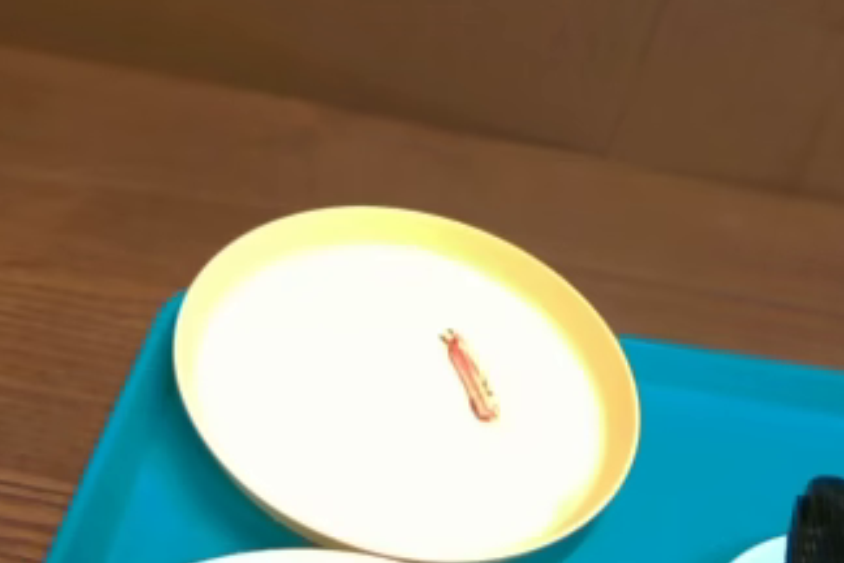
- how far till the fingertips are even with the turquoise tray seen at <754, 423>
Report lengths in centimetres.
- Around 23.0 cm forward.
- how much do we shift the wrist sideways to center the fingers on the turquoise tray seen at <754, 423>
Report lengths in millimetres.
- 170 mm to the right, more or less.
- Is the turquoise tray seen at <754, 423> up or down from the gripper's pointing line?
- It's down in the gripper's frame.
